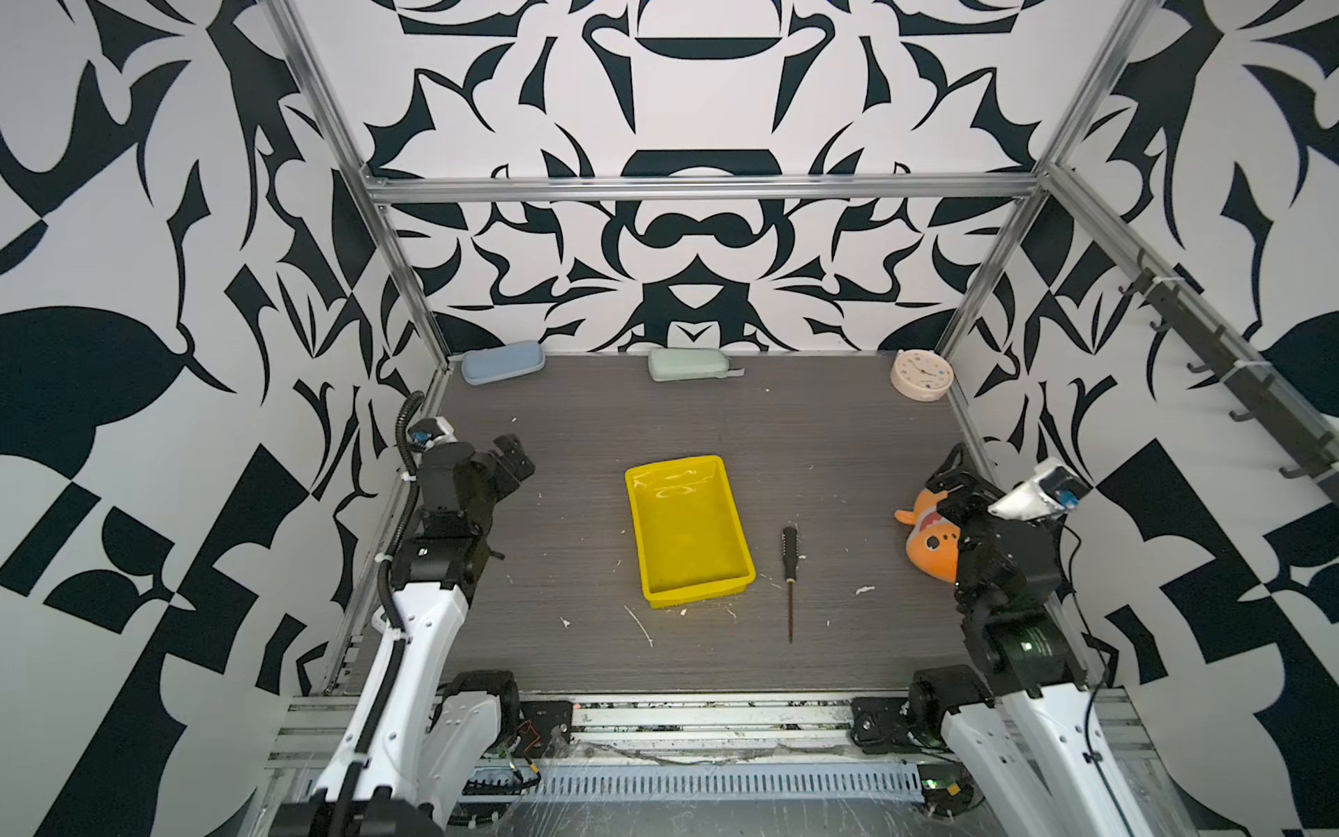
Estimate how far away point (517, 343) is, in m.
1.24
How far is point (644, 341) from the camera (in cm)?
124.9
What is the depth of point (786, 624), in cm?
85.2
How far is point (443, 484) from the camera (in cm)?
56.8
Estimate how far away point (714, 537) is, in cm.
94.5
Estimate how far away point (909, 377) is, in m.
1.16
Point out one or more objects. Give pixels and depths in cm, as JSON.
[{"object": "black handled screwdriver", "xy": [789, 540], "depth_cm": 92.3}, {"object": "yellow plastic bin", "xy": [690, 544], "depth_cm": 93.0}, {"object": "green eyeglass case", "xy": [664, 365], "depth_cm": 117.1}, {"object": "pink round clock", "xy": [920, 374], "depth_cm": 116.5}]
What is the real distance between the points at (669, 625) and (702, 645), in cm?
6.1
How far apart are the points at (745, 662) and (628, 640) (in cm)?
18.6
